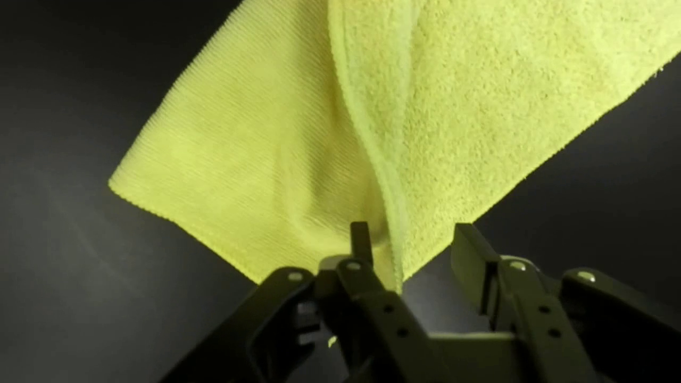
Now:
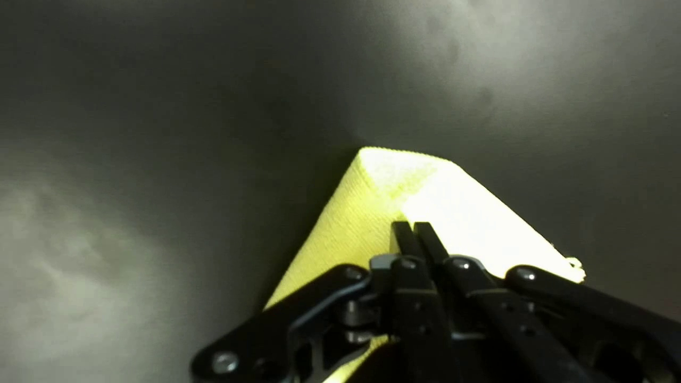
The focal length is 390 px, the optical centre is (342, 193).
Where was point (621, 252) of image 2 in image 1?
out of view
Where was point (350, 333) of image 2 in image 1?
on the gripper
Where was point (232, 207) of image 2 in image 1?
out of view
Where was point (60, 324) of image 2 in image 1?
out of view
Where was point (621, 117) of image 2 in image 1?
out of view
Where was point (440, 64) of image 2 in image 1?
out of view
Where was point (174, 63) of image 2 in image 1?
out of view
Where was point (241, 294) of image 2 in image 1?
out of view
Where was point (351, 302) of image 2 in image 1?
on the gripper
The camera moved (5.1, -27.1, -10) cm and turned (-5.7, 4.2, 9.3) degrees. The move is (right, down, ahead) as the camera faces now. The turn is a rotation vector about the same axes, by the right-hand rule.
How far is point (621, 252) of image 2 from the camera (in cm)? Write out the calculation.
In image 1: out of view, so can't triangulate
Depth by eye ≈ 29.6 cm
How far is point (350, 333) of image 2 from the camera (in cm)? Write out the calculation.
In image 1: it moves with the camera, so can't triangulate
Depth by eye ≈ 12.2 cm
